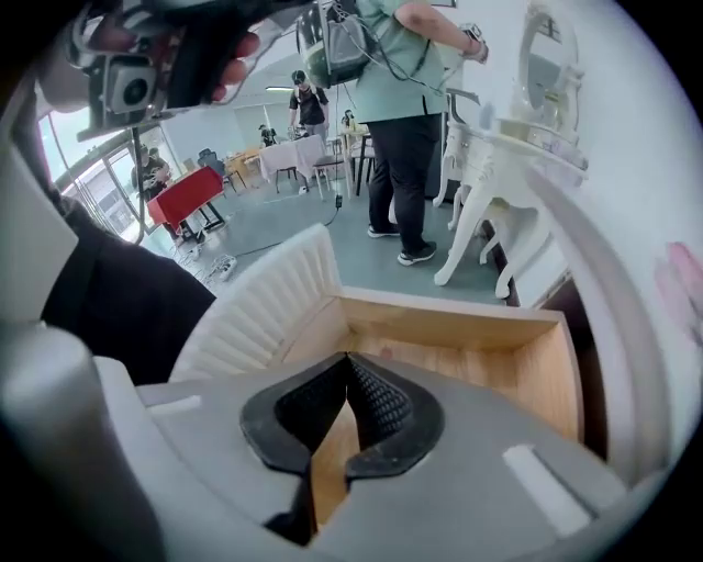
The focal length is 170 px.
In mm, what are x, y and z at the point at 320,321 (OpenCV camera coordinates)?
(-35, 50, 179)

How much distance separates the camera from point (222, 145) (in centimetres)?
290.0

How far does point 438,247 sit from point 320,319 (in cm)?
118.4

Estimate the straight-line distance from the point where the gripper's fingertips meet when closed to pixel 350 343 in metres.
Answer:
0.15

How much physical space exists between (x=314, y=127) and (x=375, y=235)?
226.4 centimetres

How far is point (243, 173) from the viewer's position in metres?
3.34

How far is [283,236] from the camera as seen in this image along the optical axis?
147.1 centimetres

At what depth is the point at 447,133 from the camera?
1010 mm

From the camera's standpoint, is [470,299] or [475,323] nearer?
[475,323]

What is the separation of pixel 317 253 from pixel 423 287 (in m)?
0.92

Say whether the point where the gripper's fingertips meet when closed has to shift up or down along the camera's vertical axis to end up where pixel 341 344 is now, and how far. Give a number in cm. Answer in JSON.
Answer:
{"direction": "down", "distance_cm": 5.1}

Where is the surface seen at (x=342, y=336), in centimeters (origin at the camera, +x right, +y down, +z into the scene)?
(-1.5, 8.9, 23.8)

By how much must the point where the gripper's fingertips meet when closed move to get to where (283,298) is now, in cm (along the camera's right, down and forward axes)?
(-5.0, -3.5, 2.5)

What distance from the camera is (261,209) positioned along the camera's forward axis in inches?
78.38

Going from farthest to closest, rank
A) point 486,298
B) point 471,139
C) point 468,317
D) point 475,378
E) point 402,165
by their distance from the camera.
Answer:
point 486,298 → point 402,165 → point 471,139 → point 475,378 → point 468,317

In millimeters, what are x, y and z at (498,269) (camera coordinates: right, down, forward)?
(1003, -48, 923)

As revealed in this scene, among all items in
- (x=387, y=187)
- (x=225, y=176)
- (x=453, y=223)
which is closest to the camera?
(x=387, y=187)

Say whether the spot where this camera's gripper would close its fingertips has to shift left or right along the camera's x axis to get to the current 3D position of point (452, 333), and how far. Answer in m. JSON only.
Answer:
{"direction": "right", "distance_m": 0.128}

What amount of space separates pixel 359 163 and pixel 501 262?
1535 millimetres

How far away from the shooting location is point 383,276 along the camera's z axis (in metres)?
1.02

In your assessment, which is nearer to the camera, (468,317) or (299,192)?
(468,317)

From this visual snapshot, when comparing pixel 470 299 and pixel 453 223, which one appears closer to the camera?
pixel 470 299

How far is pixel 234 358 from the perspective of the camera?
10.8 centimetres

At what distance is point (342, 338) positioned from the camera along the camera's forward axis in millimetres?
241

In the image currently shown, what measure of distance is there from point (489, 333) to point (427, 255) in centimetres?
93.3

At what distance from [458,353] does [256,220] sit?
7.302 feet

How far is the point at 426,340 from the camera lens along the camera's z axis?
20.9cm
